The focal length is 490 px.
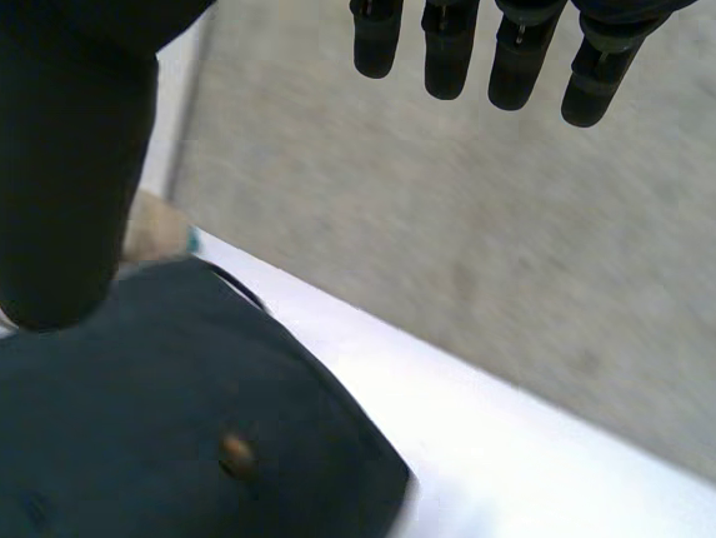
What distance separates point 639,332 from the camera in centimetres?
57.2

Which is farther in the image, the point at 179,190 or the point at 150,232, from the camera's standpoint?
the point at 179,190

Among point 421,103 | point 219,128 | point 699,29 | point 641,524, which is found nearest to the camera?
point 641,524

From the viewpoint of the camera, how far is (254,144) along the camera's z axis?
2.768ft

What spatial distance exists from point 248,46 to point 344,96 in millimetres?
223

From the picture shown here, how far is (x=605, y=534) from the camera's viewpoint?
377mm

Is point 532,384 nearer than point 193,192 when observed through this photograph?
Yes

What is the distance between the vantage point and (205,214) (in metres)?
0.910

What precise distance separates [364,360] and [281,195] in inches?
14.50

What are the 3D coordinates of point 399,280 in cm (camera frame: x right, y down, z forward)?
(6.0, 1.7, 72.2)

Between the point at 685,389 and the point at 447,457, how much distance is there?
0.326 metres

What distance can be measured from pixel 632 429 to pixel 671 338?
11.8 cm

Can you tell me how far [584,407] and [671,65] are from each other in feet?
1.331

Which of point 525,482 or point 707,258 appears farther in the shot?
point 707,258

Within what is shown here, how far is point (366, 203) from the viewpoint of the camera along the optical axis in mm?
742

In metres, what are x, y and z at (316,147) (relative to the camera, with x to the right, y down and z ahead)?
(-0.065, -0.192, 0.781)

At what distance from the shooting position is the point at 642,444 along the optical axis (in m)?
0.575

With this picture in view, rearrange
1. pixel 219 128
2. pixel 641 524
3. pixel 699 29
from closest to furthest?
pixel 641 524 < pixel 699 29 < pixel 219 128

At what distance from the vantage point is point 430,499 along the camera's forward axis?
0.347m

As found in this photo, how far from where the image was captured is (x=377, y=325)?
2.330ft

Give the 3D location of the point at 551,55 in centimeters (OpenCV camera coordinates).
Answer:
(23.7, -26.2, 60.6)

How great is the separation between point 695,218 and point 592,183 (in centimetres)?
11.3

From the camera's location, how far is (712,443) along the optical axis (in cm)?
54.1
